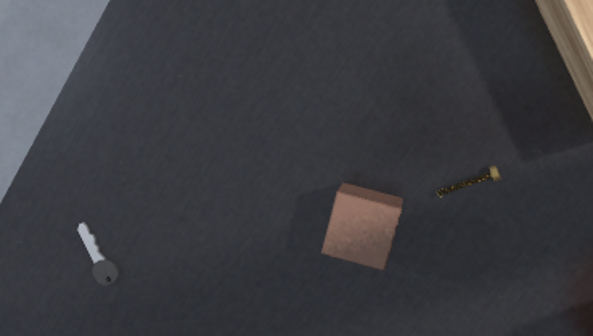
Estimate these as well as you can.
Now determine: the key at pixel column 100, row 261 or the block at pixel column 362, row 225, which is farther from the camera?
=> The key.
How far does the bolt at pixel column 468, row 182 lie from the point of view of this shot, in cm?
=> 43.2 cm.
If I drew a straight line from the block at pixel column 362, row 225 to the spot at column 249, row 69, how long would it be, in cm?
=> 12.5 cm.
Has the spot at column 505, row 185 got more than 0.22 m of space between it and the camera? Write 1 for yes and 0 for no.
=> 1
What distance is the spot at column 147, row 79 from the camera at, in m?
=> 0.463 m.
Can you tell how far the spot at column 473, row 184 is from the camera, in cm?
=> 43.2 cm.
